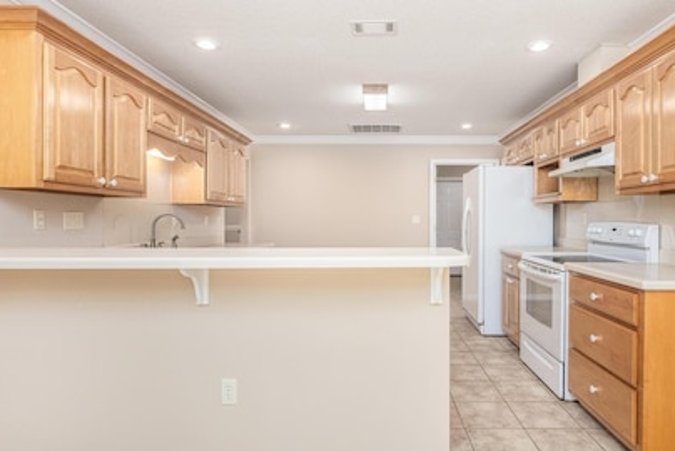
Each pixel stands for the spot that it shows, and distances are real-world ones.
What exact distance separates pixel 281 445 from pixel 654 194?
265 cm

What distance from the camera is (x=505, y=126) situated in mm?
5022

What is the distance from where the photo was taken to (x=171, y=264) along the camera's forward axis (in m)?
1.60

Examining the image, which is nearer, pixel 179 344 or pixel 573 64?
pixel 179 344

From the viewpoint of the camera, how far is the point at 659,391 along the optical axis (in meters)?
1.73

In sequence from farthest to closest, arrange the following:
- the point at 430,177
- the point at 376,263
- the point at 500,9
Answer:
the point at 430,177, the point at 500,9, the point at 376,263

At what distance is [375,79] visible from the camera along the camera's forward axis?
3.43m

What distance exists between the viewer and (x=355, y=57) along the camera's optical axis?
297 cm

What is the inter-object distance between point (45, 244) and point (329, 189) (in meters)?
3.82

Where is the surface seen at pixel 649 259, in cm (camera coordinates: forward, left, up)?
(243, -200, -22)

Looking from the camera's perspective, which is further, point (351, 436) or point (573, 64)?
point (573, 64)

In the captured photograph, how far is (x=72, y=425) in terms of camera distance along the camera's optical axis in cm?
195

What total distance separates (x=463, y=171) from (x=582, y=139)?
197 inches

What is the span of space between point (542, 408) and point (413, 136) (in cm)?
403

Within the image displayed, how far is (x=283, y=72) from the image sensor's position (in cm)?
334

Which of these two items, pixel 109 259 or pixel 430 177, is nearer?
pixel 109 259

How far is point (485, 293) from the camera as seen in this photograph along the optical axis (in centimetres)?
403

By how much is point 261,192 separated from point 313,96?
2.34m

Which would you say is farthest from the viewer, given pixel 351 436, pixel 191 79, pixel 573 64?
pixel 191 79

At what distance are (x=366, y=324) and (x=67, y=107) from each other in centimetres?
182

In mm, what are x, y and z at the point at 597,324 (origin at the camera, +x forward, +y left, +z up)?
(2117, -1427, -542)

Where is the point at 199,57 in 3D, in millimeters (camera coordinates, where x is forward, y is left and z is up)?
(3115, 966, 1215)

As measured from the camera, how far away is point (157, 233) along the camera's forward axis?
3734 mm
